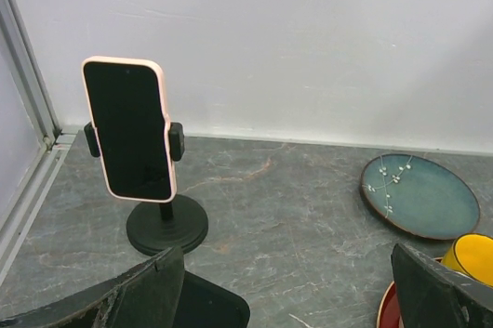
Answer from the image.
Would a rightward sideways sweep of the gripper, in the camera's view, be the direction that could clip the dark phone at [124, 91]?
no

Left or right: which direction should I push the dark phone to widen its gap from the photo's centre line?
left

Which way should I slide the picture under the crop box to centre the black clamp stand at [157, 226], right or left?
right

